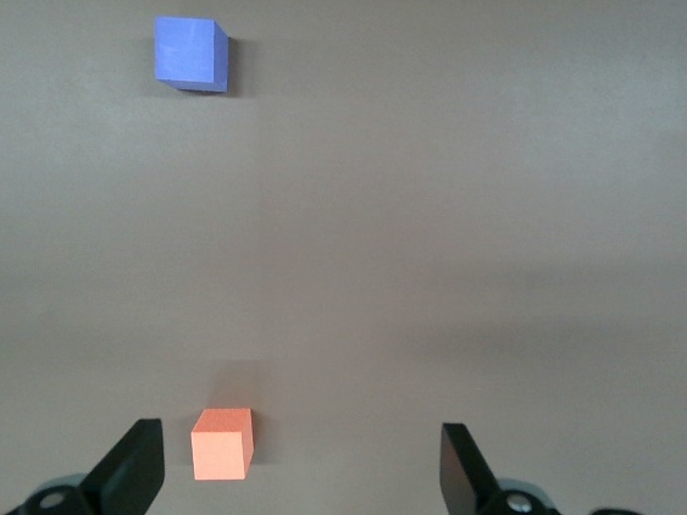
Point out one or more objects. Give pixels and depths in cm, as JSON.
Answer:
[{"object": "orange block", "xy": [222, 443], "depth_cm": 55.0}, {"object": "purple block", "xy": [190, 54], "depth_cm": 46.9}]

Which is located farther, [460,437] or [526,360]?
[526,360]

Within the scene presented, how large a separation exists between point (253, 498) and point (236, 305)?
26.9cm

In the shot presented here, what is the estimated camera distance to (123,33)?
1.701 ft

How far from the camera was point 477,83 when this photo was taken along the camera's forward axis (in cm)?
53.5

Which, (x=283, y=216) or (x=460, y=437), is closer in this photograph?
(x=460, y=437)

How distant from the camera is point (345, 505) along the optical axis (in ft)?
2.067

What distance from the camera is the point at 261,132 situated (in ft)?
1.774

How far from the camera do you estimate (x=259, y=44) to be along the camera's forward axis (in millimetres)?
524

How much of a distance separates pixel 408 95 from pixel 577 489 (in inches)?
22.02

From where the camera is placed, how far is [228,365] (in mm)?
591

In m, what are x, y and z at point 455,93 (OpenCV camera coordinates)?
(0.127, -0.186, 0.537)

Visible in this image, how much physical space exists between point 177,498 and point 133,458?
1.935ft

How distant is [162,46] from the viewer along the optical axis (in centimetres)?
46.7

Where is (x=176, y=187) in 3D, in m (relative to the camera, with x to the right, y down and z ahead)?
(-0.196, -0.082, 0.550)

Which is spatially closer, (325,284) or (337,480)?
(325,284)

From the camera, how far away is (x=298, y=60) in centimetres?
52.7

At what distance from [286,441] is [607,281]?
1.480ft
